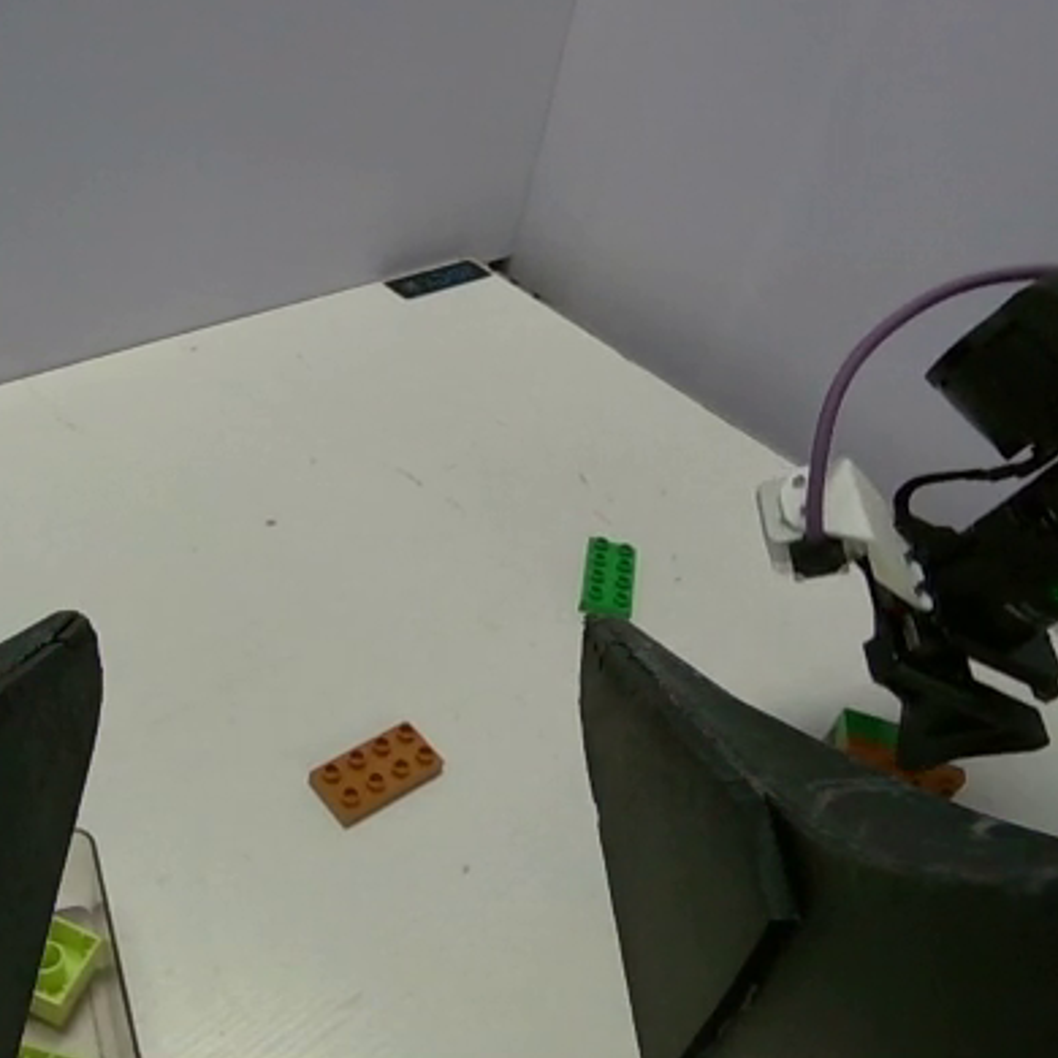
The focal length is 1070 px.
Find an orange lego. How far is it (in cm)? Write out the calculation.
Location: (397, 760)
Edges: (361, 743), (391, 801)
Size in the image = √((391 − 361)² + (801 − 743)²) = 65 px
Actual size ≈ 3.3 cm
Distance = focal length × actual size ÷ size in the image = 1070 × 3.3 ÷ 65 = 54.3 cm
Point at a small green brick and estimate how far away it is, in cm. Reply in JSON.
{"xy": [77, 956], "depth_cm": 44.1}
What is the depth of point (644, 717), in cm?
11.4
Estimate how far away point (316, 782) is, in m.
0.531
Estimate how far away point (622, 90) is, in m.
0.910
